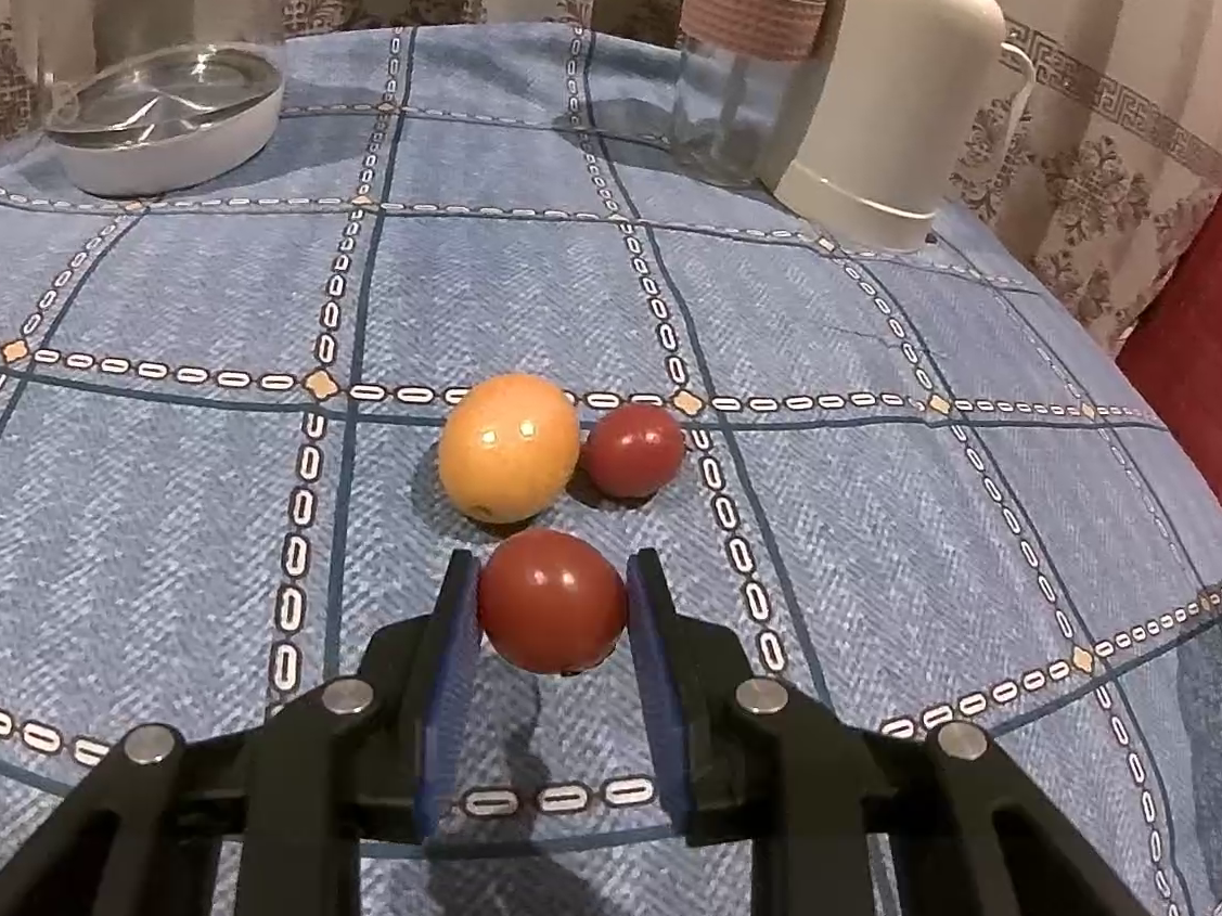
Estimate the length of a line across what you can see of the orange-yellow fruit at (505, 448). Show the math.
Actual size ≈ 3.8 cm
Edge pixels: (438, 448), (579, 448)
Size in pixels = 579 - 438 = 141 px
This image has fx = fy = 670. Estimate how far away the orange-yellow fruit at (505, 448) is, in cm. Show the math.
Depth = focal length × actual size / size in pixels = 670 × 3.8 / 141 = 18.1 cm
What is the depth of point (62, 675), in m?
0.12
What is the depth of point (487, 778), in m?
0.13
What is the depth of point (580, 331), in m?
0.25
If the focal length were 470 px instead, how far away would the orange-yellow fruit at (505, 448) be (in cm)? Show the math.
Depth = focal length × actual size / size in pixels = 470 × 3.8 / 141 = 12.7 cm
